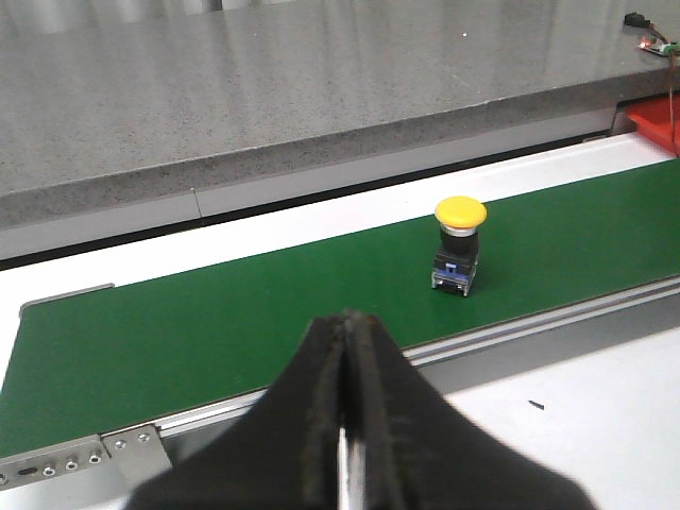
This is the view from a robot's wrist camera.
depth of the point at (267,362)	38.7 centimeters.
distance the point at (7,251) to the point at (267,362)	39.5 centimeters.
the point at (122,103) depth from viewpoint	72.6 centimeters.
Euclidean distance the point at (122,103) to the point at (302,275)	43.4 centimeters.
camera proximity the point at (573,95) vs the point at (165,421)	The point at (165,421).
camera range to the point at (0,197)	54.9 centimeters.
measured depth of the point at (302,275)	46.2 centimeters.
